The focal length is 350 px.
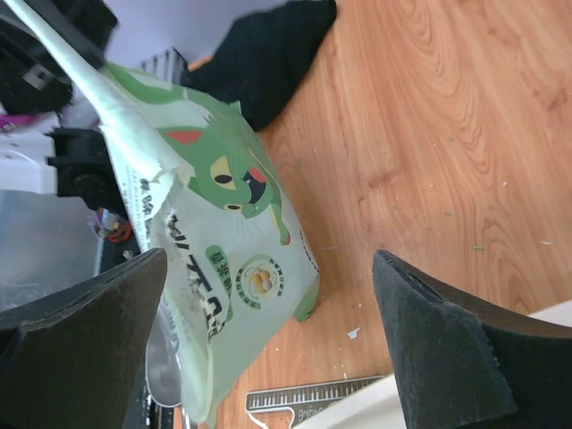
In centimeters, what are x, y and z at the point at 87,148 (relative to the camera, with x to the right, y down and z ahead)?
(-24.6, -7.9, 43.3)

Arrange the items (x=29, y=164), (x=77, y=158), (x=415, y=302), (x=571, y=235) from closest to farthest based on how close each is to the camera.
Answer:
(x=415, y=302) < (x=571, y=235) < (x=29, y=164) < (x=77, y=158)

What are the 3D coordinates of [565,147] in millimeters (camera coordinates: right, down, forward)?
(264, -60, 323)

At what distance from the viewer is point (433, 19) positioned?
432 millimetres

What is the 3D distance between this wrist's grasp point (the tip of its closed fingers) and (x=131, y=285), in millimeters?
56

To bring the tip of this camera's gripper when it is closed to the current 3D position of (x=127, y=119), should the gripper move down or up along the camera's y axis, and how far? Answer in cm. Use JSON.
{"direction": "up", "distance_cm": 6.4}

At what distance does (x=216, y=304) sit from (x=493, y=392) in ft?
0.558

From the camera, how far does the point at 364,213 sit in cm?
38.6

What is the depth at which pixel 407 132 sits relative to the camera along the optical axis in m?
0.396

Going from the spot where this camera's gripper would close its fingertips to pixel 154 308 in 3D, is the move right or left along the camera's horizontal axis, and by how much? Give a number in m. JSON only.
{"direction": "left", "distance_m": 0.044}

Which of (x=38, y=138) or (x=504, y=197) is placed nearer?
(x=504, y=197)

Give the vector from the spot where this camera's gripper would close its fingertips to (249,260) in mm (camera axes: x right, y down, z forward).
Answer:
(-17, 15, 97)

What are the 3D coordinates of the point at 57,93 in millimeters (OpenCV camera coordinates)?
(-214, -113, 327)

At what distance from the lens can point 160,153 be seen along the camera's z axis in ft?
0.531

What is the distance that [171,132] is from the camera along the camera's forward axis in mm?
239

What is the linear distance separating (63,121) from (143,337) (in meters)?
0.785

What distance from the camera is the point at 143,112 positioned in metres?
0.227

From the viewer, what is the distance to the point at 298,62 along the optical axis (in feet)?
1.556

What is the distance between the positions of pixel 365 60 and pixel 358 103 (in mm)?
66

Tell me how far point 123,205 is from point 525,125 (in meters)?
0.497

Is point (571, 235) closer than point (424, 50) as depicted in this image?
Yes

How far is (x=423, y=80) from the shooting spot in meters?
0.409

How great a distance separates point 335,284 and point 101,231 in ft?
1.317

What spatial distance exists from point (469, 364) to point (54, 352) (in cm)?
9.1

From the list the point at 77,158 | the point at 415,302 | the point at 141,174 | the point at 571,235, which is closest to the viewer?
the point at 415,302

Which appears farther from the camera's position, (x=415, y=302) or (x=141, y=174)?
(x=141, y=174)

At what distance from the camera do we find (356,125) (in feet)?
1.409
